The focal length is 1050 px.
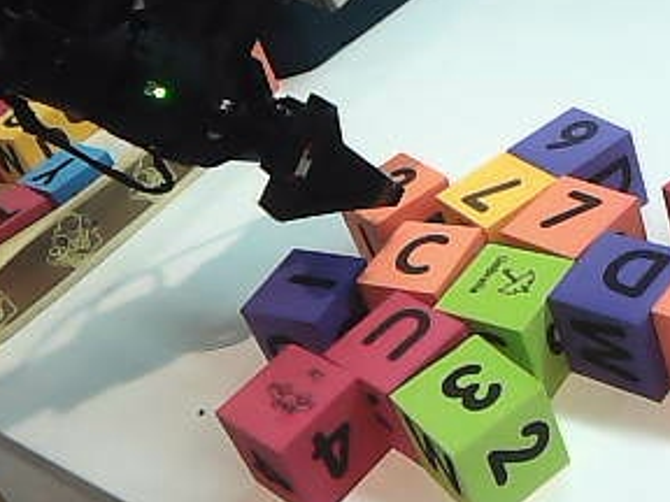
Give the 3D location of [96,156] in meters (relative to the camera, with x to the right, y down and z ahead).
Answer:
(-0.168, -0.067, 0.766)

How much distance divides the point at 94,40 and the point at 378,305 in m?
0.179

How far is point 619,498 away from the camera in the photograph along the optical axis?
0.442m

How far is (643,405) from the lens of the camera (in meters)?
0.474

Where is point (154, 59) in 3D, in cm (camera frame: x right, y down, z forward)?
(-8.1, -8.7, 48.5)

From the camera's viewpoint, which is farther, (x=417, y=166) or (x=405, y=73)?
(x=405, y=73)

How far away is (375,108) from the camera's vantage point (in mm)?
788

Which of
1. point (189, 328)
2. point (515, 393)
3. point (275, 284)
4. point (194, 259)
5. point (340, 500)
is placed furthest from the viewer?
point (194, 259)

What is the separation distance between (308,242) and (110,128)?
0.205m

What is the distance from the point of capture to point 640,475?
0.447 m

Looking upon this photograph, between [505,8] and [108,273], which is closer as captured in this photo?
[108,273]

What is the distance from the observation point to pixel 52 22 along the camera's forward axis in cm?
46.9

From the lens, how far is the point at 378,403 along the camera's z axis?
1.588 ft

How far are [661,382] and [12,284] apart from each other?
434 millimetres

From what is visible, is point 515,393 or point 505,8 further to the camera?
point 505,8

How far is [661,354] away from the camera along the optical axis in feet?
1.514

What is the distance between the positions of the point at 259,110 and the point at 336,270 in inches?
4.03

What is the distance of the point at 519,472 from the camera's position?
1.477 ft

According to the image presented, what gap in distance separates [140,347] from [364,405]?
0.698 ft

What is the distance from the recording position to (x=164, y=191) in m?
0.742

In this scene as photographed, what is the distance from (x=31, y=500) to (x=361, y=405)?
1362mm

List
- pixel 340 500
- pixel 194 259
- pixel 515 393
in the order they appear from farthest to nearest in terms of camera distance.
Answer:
pixel 194 259 → pixel 340 500 → pixel 515 393

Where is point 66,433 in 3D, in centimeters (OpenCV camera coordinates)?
(-15.0, 10.2, 61.9)
